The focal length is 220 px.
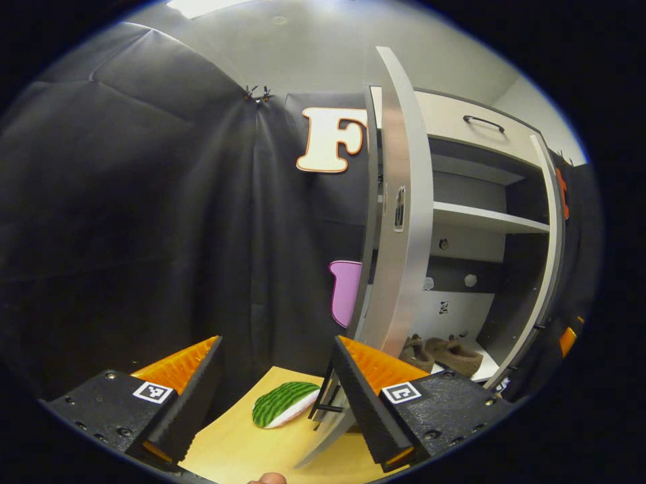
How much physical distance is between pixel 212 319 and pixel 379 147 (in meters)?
0.638

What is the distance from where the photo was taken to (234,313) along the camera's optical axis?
2.018ft

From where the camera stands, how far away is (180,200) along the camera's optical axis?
0.399 metres

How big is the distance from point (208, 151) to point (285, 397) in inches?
29.97

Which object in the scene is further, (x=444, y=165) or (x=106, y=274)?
(x=444, y=165)

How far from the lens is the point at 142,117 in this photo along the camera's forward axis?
0.249m

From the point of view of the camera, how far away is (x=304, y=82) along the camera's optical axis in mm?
731

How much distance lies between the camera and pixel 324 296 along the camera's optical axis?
2.361ft

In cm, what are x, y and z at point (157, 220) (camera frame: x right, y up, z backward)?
(-33.0, 5.2, -34.1)

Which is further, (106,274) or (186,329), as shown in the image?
(186,329)

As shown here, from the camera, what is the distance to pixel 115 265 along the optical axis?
248 mm

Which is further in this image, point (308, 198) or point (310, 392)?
point (308, 198)

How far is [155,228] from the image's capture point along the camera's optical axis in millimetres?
338

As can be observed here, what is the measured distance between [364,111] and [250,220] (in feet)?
2.026

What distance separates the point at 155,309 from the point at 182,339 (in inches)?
5.08

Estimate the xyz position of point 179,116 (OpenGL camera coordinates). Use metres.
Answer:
(-0.320, 0.351, -0.348)

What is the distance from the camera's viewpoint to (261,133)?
71.5cm

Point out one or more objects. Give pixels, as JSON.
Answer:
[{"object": "shelf", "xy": [490, 218]}, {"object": "grey shoe cabinet", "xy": [455, 127]}, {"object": "handle", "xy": [485, 122]}]
